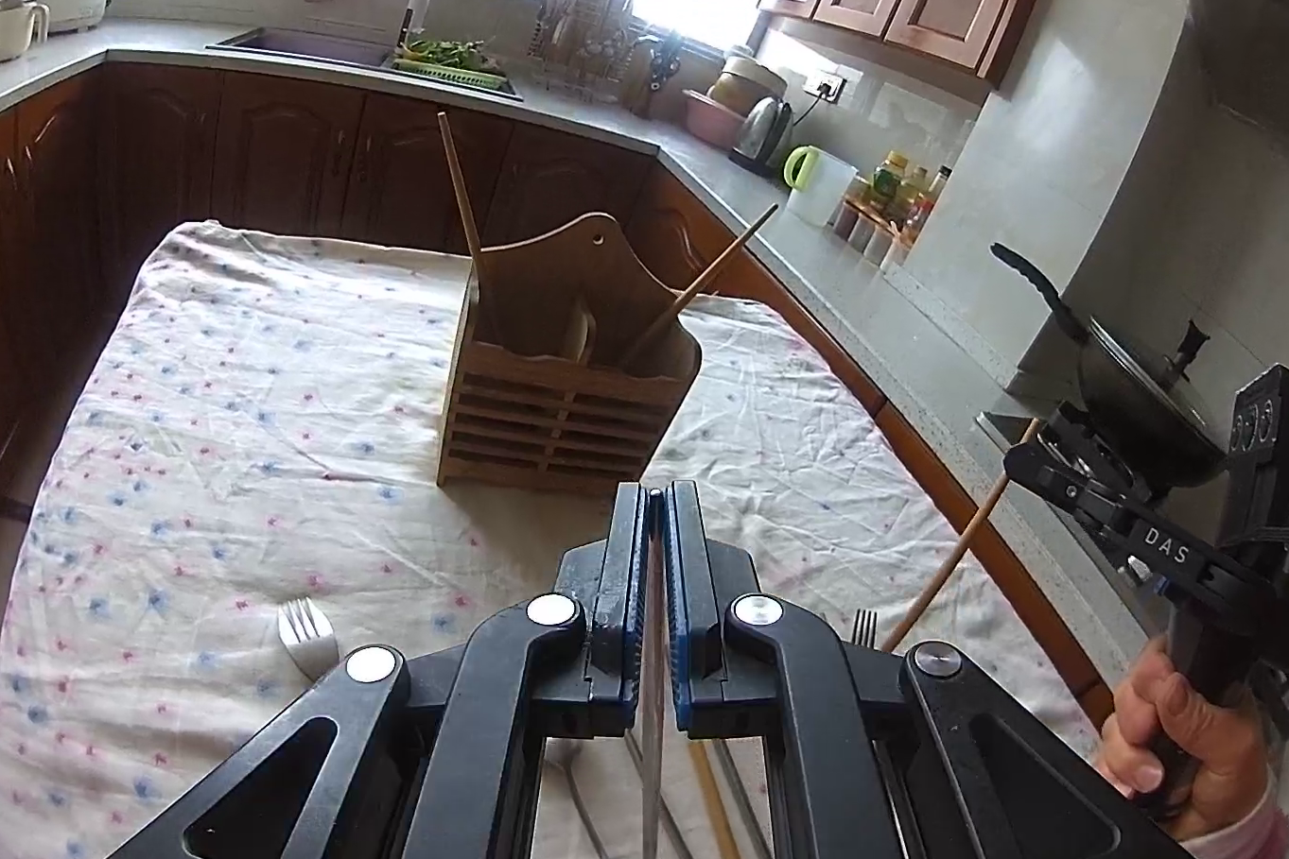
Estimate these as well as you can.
the wooden utensil holder located at (x=527, y=422) width (real) = 14.9 cm.
